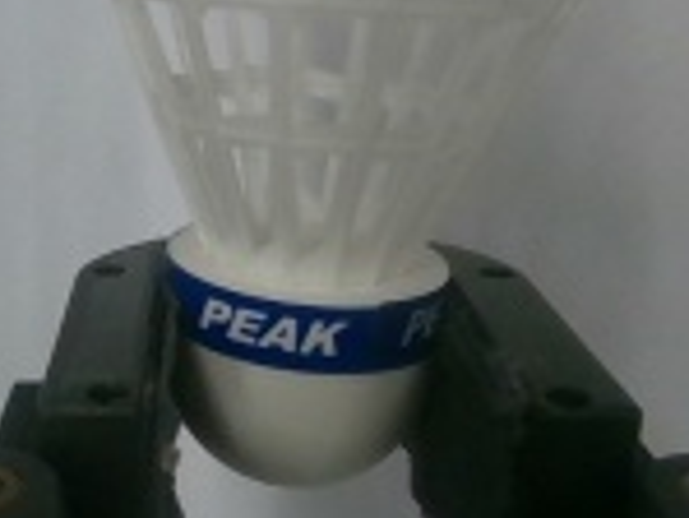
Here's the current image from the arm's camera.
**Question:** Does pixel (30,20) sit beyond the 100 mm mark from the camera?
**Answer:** Yes.

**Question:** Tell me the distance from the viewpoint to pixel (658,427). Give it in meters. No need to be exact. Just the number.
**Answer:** 0.19

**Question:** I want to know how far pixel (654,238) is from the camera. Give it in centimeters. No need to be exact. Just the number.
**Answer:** 19

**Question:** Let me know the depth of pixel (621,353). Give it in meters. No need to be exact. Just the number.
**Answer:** 0.19

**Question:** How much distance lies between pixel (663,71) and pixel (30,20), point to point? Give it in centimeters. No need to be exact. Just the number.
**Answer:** 11

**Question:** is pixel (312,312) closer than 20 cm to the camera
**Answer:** Yes.

